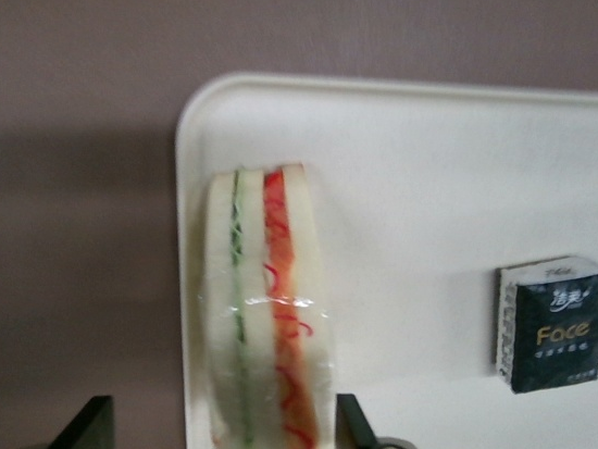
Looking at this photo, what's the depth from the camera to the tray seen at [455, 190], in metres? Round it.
0.24
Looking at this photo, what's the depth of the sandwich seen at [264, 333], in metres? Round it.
0.16
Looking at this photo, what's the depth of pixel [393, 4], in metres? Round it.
0.21
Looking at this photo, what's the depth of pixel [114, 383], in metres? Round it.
0.24
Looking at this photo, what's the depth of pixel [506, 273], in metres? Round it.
0.25
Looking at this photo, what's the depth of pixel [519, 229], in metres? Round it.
0.25
